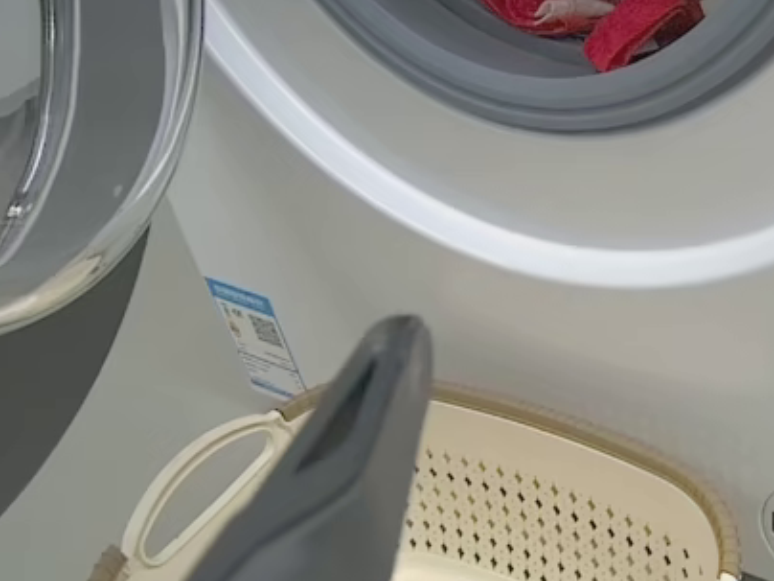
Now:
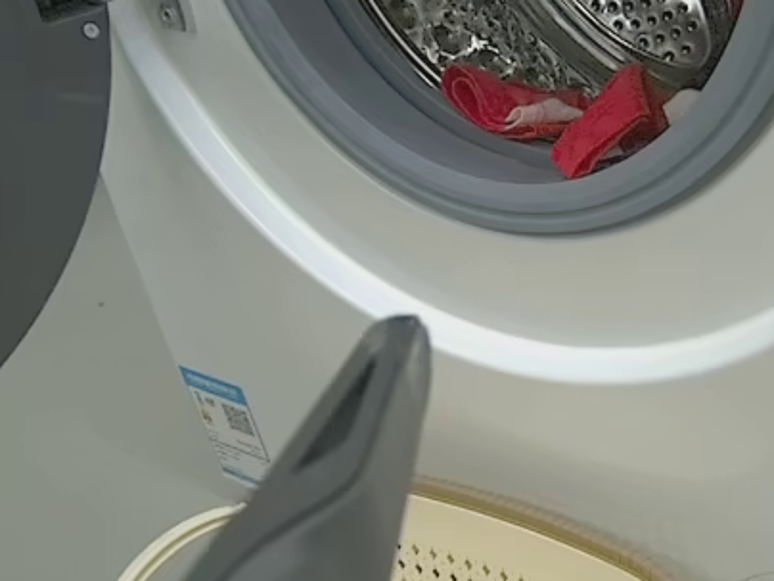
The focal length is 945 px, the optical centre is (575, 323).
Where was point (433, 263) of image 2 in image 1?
[458, 164]
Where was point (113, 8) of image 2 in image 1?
out of view
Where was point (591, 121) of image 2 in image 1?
[625, 13]
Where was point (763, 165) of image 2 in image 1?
out of view
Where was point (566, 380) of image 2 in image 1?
[600, 285]
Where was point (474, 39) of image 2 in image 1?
out of view
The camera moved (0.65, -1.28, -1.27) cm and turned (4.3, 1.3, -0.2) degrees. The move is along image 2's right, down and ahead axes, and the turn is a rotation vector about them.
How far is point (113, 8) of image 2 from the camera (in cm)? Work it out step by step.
Match in image 1: out of view, so can't triangulate
Estimated depth ≈ 50.2 cm
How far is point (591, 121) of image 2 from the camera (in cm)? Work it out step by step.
Match in image 1: (625, 13)
Lens distortion: small
Corrected for the turn = (625, 13) rotated by (-4.3, -1.3, 0.2) degrees = (604, 90)
Parallax in y = 90 − 121 = -31 px
Pixels from centre = 90 − 323 = -233 px
Depth = (focal length × move down − pixels from centre × move ahead) ÷ parallax = (945 × (-1.28) − (-233) × (-1.27)) ÷ (-31) = (-1209.6 − 295.91) ÷ (-31) = -1505.51 ÷ (-31) = 48.6 cm
